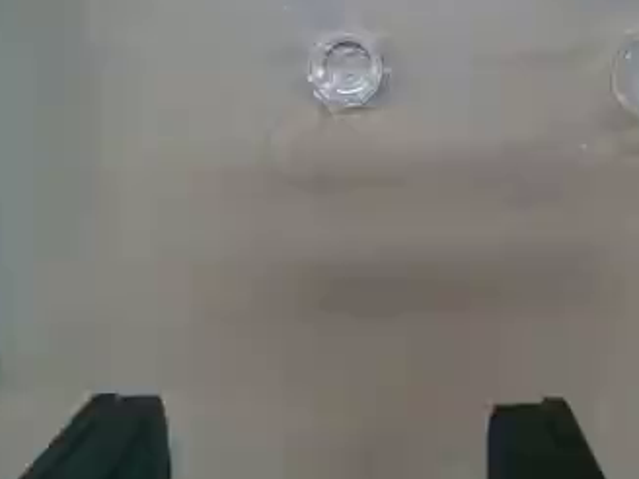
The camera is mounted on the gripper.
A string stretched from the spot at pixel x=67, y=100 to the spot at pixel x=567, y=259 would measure 406 mm.
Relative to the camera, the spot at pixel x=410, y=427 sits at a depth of 636 mm.
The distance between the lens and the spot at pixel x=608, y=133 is 550 mm.
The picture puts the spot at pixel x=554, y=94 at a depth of 546 mm.
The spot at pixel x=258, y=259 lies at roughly 607 mm from the camera.
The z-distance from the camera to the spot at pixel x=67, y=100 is 585 mm.
